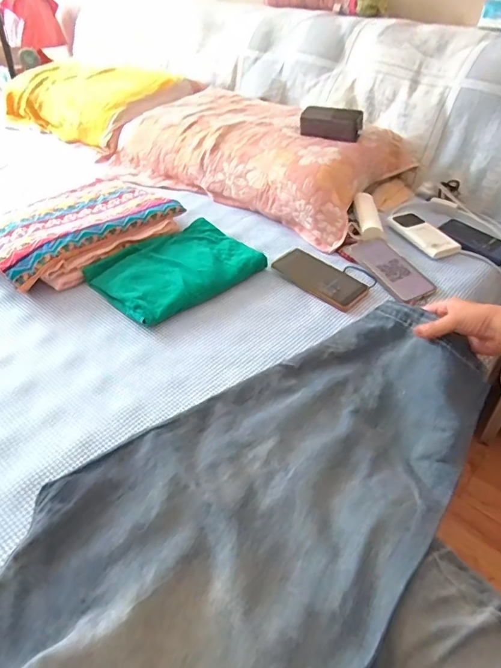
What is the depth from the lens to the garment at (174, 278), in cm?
78.8
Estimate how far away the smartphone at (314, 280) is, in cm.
79.3
